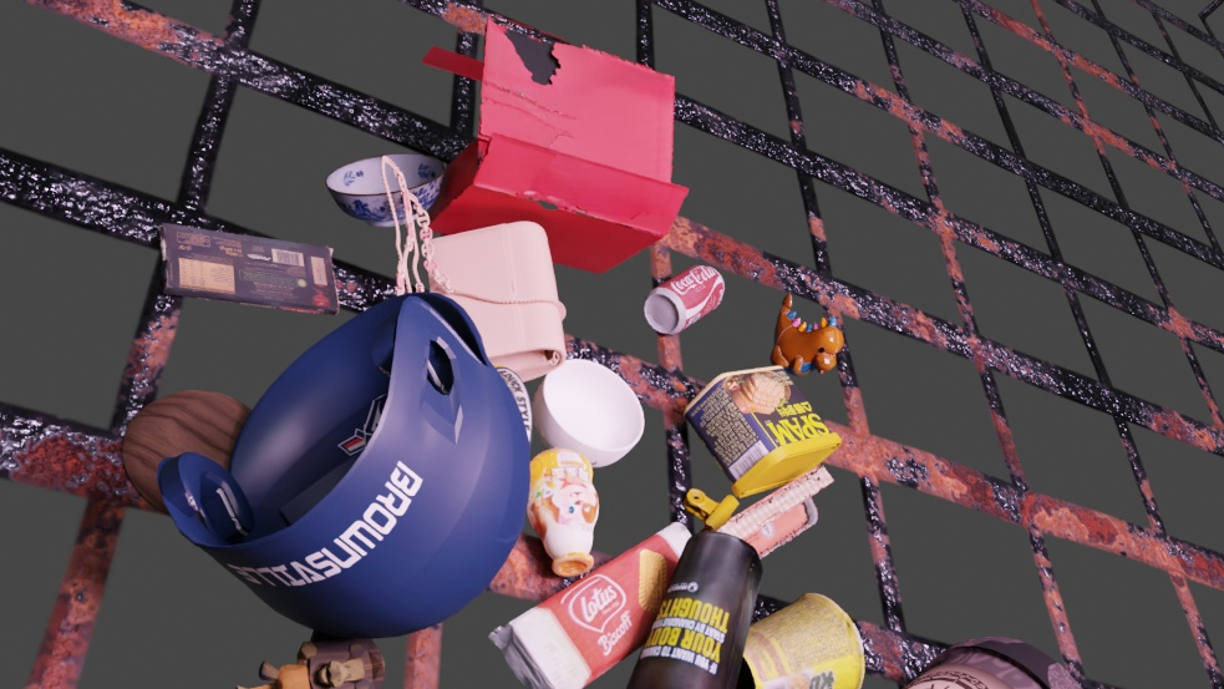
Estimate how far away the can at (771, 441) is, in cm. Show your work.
Opposite edges: (726, 371), (796, 478)
Real span ~ 12.9 cm
Span in the image = sqrt((796 - 726)**2 + (478 - 371)**2) = 128 px
Focal length ~ 1140 px
Depth = focal length * real span / span in the image = 1140 * 12.9 / 128 = 114.9 cm
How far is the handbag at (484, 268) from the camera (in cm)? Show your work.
Opposite edges: (379, 175), (566, 312)
Real span ~ 20.6 cm
Span in the image = sqrt((566 - 379)**2 + (312 - 175)**2) = 232 px
Depth = focal length * real span / span in the image = 1140 * 20.6 / 232 = 101.2 cm
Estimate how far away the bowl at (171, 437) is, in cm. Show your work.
Opposite edges: (133, 487), (248, 406)
Real span ~ 10.8 cm
Span in the image = sqrt((248 - 133)**2 + (487 - 406)**2) = 141 px
Depth = focal length * real span / span in the image = 1140 * 10.8 / 141 = 87.3 cm
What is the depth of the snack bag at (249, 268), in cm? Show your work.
Opposite edges: (162, 258), (335, 281)
Real span ~ 15.3 cm
Span in the image = sqrt((335 - 162)**2 + (281 - 258)**2) = 175 px
Depth = focal length * real span / span in the image = 1140 * 15.3 / 175 = 99.7 cm
